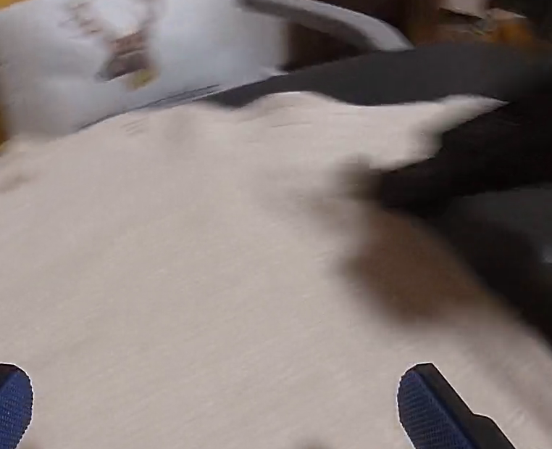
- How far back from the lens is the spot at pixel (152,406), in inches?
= 6.8
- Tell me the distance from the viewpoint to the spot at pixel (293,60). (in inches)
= 57.0
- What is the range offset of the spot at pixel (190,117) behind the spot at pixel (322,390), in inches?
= 6.9
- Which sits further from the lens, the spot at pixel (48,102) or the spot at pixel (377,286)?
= spot at pixel (48,102)
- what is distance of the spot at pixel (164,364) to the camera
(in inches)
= 7.4
